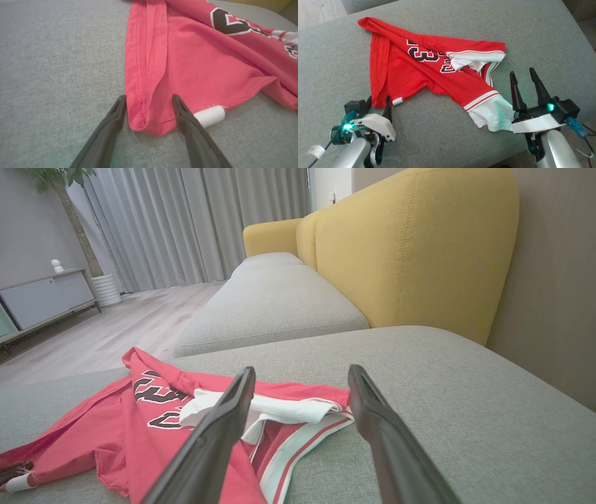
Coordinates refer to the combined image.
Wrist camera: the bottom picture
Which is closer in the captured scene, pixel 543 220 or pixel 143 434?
pixel 143 434

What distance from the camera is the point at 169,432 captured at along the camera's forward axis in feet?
0.688

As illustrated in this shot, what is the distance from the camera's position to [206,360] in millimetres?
408

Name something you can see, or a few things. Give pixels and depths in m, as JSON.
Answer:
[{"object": "yellow backrest", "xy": [410, 252], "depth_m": 0.515}]

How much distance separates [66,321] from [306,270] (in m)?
2.942

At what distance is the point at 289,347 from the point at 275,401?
21.1 cm

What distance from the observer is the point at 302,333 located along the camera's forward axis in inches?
23.93

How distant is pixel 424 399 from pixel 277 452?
0.181 metres

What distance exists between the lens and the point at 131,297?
319.4 centimetres

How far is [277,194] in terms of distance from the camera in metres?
3.182

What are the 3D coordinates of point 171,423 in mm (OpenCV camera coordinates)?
(-123, 66, 219)

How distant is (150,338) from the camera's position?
64.72 inches

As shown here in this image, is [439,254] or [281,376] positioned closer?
[281,376]

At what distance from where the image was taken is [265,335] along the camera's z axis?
0.603 metres

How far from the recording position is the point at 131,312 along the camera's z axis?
2.398m

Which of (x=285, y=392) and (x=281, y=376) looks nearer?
(x=285, y=392)

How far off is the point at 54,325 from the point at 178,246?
5.872ft

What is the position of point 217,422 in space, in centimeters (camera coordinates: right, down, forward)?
(-2.8, 2.3, 7.8)
